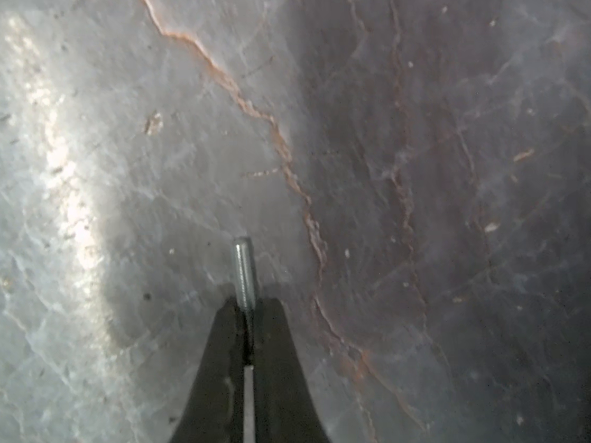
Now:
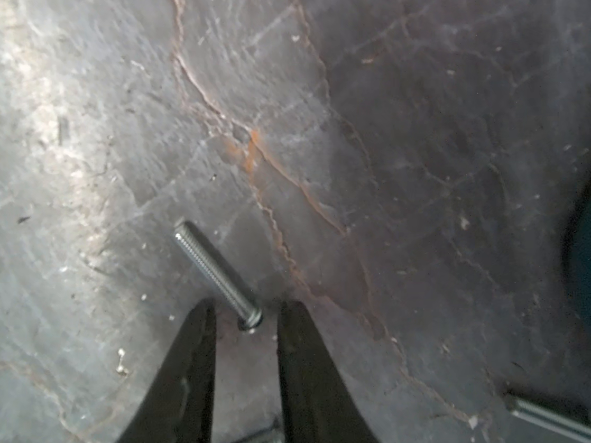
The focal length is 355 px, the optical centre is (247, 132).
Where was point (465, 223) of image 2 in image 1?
[520, 420]
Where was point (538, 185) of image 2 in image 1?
[580, 391]
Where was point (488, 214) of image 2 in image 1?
[539, 414]
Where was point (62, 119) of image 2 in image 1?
hidden
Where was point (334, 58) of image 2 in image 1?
[432, 299]
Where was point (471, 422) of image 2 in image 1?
out of view
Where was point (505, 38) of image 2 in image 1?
[562, 283]
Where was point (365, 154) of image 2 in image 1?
[448, 368]
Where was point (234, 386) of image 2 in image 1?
out of view
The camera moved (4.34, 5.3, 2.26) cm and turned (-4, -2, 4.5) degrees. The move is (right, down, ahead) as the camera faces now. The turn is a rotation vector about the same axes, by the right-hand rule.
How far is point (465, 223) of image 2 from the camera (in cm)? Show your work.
Same point in image 1: (520, 420)
Lens distortion: small, but non-square pixels can throw off triangulation
Estimated depth ~ 10.5 cm
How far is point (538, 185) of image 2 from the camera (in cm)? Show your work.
Same point in image 1: (580, 391)
Lens distortion: small, but non-square pixels can throw off triangulation
Estimated depth ~ 10.4 cm
